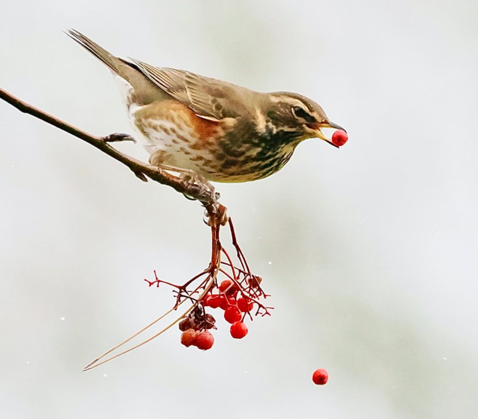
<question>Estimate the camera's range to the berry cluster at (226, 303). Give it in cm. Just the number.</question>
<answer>64.2</answer>
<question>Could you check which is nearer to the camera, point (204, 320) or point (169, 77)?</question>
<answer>point (204, 320)</answer>
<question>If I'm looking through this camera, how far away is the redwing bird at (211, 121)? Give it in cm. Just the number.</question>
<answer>70.3</answer>
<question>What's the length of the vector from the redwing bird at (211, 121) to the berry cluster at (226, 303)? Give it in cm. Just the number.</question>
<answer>13.6</answer>
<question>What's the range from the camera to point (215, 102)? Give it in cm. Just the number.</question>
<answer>71.3</answer>
